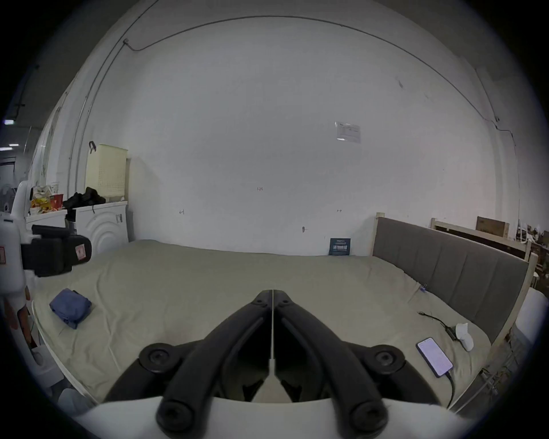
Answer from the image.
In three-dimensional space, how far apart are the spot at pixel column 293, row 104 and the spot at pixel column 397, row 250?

128.9 cm

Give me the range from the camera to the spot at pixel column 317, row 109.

106.8 cm

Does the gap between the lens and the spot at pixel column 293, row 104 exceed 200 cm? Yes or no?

No

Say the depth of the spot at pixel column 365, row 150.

110.8 cm

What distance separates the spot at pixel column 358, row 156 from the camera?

111.6 cm

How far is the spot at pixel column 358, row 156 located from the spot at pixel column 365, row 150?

9.2 cm

